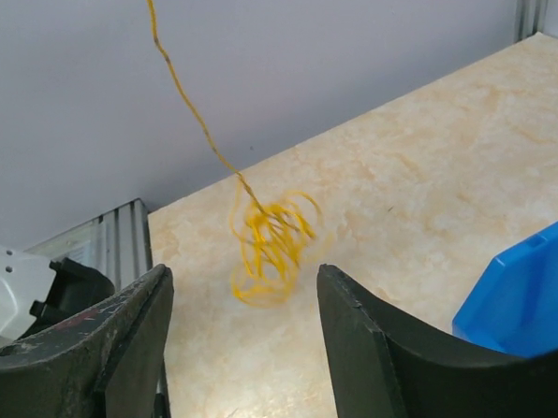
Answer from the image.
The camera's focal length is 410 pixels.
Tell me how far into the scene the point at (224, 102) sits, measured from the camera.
Approximately 631mm.
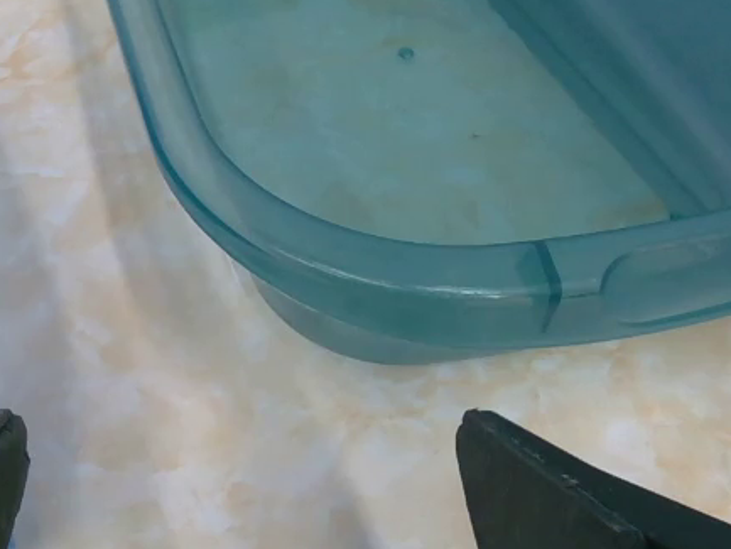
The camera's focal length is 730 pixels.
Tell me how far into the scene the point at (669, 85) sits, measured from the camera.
Approximately 319mm.
